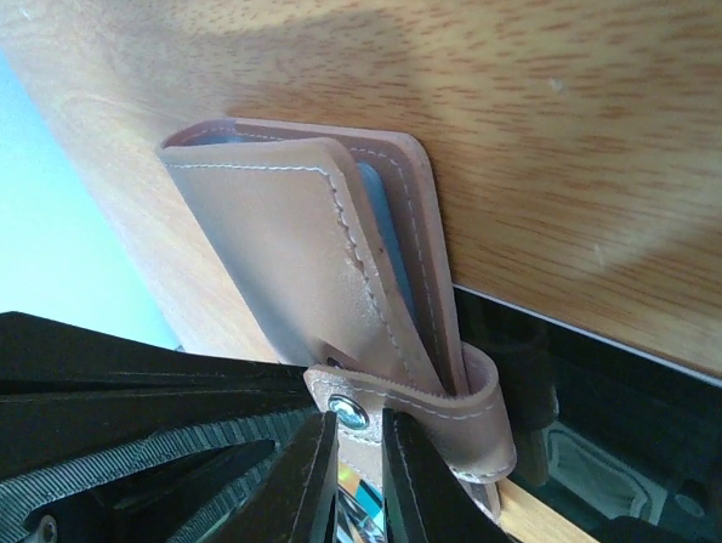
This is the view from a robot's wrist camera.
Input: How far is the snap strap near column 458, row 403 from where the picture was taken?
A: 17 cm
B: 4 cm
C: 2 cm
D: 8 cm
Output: D
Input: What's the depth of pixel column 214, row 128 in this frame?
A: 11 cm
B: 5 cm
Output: A
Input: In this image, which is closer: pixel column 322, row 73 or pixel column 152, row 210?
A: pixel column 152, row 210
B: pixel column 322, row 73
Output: B
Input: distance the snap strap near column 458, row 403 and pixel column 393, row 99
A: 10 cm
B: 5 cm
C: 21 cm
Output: B
